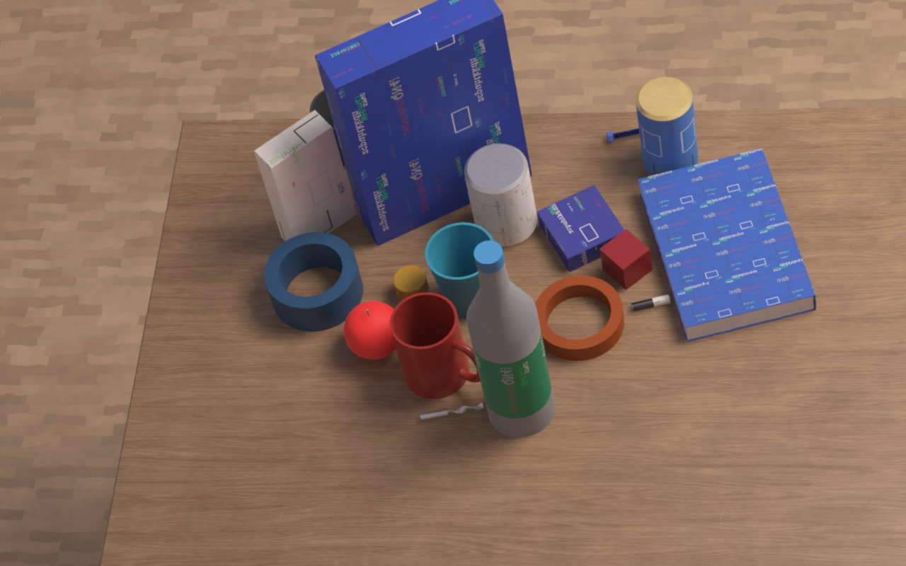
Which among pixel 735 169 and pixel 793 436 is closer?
pixel 793 436

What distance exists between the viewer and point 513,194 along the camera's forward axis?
9.552 ft

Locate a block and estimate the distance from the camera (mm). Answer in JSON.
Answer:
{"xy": [626, 259], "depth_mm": 2905}

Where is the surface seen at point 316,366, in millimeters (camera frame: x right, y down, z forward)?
(-158, 96, 2928)

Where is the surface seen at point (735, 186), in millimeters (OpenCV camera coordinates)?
(330, -113, 2958)

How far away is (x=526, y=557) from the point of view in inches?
108.01

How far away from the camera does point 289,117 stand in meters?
4.15

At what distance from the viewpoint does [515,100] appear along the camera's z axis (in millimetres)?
2929

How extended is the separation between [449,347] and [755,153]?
1.495ft

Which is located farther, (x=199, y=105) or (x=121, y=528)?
(x=199, y=105)

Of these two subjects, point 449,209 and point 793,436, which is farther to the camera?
point 449,209

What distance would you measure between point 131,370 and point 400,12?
79.8 cm

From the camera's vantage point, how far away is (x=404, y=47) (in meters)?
2.80

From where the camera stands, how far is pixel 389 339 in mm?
2883

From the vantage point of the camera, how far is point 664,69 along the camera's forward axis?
13.449 ft

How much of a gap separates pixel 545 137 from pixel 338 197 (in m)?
0.27

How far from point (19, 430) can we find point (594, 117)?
121.4cm

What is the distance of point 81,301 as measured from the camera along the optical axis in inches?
157.00
